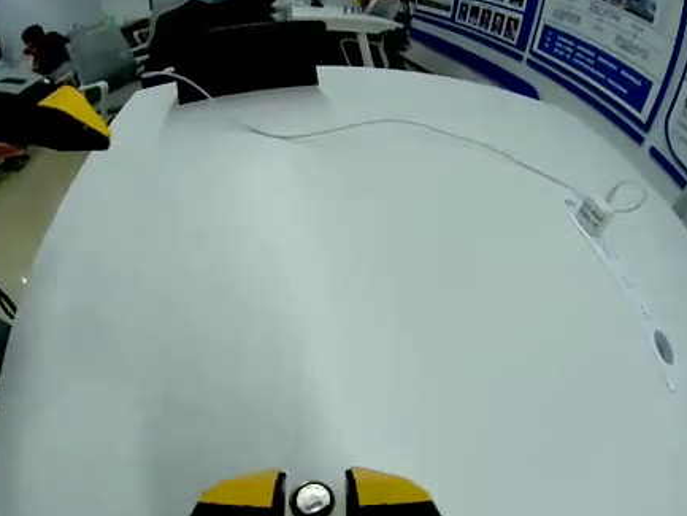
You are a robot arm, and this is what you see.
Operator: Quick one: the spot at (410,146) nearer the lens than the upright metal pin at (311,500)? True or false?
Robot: False
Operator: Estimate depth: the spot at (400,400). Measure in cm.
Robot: 17
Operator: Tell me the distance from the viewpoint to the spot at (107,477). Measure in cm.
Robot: 12
